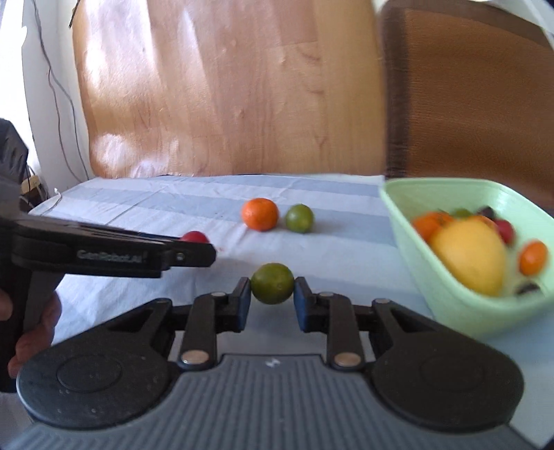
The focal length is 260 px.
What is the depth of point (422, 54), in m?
0.251
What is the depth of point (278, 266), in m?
0.140
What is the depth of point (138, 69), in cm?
44.0
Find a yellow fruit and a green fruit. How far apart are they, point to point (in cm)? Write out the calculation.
Yellow fruit: at (473, 254), depth ≈ 11.4 cm
Green fruit: at (273, 283), depth ≈ 13.3 cm
Difference across the image ≈ 11.6 cm
Depth difference = 13.3 − 11.4 = 1.9 cm
Straight-line distance = √(difference across the image² + depth difference²) = √(11.6² + 1.9²) = 11.8 cm
